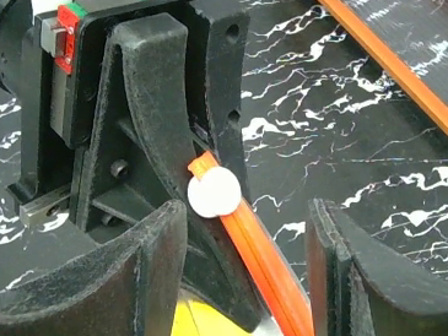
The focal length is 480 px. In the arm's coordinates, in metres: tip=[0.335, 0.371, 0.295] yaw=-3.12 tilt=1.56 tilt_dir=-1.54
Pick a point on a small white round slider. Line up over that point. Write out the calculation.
Small white round slider: at (215, 194)
Going straight down, the gripper lands at: (249, 239)
Error right in the picture ~ -0.011 m
Error up in the picture ~ 0.010 m
Picture right, in the arm's axes = (cos(yaw), sin(yaw)) = (cos(-3.12), sin(-3.12)) = (-1.000, -0.022)
Picture up, in the arm's axes = (-sin(yaw), cos(yaw)) = (0.022, -1.000)
Move = error right * picture right + error up * picture up = -0.011 * (-1.000, -0.022) + 0.010 * (0.022, -1.000) = (0.011, -0.010) m
Target = tip + move = (0.335, 0.371) + (0.011, -0.010) = (0.346, 0.361) m
Distance to move = sqrt(0.011**2 + (-0.010)**2) = 0.015 m
Lined up already (within 0.02 m)? 0.015 < 0.02, so yes
